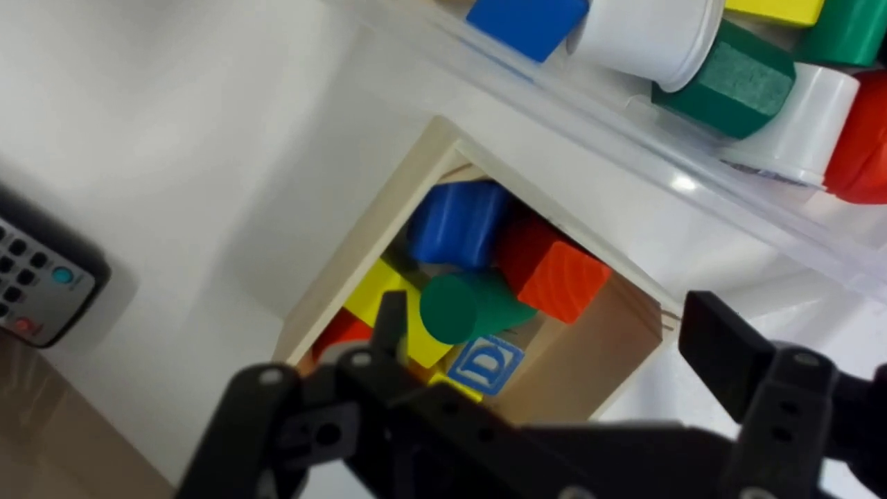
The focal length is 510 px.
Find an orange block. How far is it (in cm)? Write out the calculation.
Location: (564, 283)
Edges: (499, 235), (590, 303)
Apparent size = sqrt((590 - 499)^2 + (303 - 235)^2) = 114 px
Real size ≈ 4.5 cm
Distance from the camera = focal length * real size / apparent size = 510 * 4.5 / 114 = 20.1 cm
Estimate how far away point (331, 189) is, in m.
0.235
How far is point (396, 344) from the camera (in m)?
0.127
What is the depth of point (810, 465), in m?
0.078
